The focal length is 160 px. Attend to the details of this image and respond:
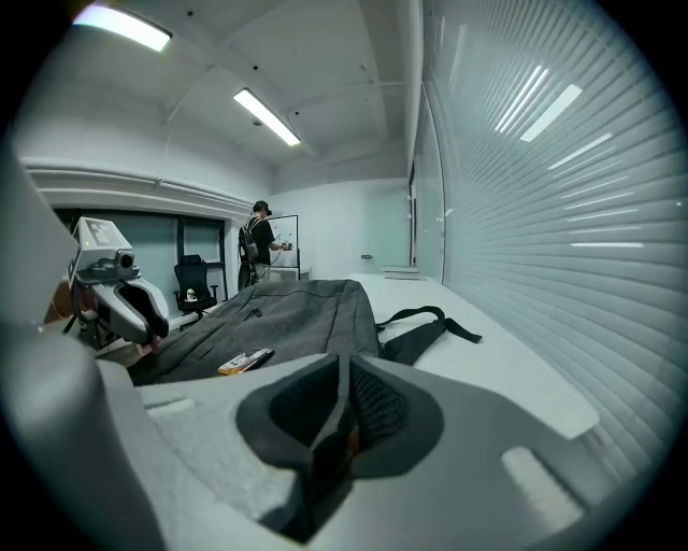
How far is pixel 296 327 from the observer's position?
266 millimetres

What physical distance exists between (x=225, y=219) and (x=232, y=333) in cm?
368.1

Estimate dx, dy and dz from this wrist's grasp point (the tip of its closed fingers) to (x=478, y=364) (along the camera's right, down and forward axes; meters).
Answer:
(0.222, 0.092, 0.092)

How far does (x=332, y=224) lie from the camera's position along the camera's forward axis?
10.958ft

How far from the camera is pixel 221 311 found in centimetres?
30.0

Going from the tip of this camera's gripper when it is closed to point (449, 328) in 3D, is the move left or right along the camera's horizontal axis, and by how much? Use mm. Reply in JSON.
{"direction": "right", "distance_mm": 237}

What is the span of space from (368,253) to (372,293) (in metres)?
2.545

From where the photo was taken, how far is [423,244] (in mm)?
1612

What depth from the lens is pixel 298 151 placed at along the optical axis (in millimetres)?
3146

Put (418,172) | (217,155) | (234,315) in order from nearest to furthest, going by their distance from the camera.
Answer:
(234,315) → (418,172) → (217,155)

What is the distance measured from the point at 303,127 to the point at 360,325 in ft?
12.554

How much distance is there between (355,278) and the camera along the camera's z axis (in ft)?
3.827

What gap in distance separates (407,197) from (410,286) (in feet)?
8.701

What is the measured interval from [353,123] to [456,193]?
309.8 centimetres

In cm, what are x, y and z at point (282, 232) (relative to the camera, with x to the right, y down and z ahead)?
(-119.1, -77.8, 290.6)

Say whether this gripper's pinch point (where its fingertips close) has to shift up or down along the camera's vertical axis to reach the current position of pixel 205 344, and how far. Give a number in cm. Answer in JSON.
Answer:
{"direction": "down", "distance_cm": 5.9}

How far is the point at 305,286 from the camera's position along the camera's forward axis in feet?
1.296

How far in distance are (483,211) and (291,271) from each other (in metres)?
3.259

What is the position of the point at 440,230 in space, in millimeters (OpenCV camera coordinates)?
(609, -279, 942)

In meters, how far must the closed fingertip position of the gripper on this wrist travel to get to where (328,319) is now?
0.180

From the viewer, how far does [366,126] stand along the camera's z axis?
99.39 inches

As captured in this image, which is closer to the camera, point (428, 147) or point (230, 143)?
point (428, 147)

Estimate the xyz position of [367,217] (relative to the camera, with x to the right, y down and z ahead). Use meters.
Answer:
(0.431, -1.118, 3.116)

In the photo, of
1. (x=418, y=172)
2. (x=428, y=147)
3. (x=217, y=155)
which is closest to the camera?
(x=428, y=147)

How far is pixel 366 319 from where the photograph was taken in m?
0.236
